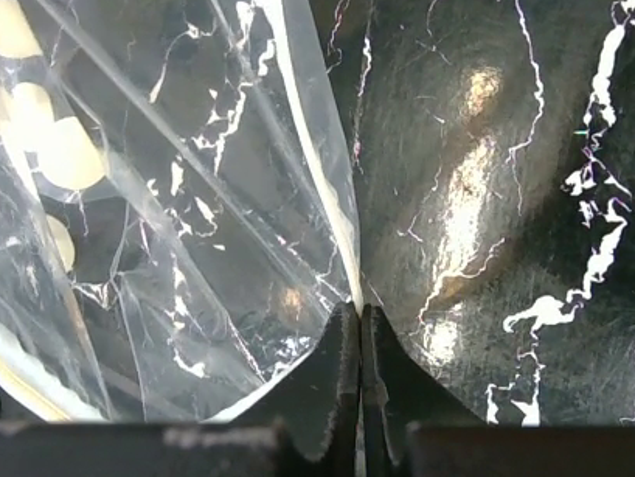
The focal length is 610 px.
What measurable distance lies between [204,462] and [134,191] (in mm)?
265

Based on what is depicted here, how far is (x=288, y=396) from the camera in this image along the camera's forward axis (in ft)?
0.297

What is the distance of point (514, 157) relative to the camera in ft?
0.586

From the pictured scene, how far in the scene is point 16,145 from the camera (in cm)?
32.5

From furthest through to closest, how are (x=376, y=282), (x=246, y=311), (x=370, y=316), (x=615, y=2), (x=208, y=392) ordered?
(x=208, y=392) > (x=246, y=311) > (x=376, y=282) > (x=615, y=2) > (x=370, y=316)

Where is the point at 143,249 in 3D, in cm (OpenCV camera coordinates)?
(-8.0, 0.5, 28.9)

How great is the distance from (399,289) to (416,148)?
0.162 ft

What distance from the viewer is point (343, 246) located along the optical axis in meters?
0.219

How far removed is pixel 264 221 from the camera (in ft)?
0.809

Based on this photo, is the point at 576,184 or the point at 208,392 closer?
the point at 576,184

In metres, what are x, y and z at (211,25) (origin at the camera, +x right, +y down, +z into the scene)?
(-0.041, -0.082, 0.240)

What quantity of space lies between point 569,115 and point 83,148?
229mm

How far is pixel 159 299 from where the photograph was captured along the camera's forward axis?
290 mm

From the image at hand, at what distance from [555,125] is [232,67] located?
127mm

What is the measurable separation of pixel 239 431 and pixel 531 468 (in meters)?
0.016

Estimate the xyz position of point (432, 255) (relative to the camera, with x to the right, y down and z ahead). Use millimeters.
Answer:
(38, 6, 201)

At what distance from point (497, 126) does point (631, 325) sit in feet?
0.229

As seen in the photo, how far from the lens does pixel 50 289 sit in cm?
33.1

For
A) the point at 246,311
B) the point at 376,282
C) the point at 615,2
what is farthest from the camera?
the point at 246,311

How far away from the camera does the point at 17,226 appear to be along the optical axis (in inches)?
13.28

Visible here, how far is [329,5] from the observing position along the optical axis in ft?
0.673

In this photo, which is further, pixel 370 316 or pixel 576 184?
pixel 576 184

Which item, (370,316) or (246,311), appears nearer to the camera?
(370,316)
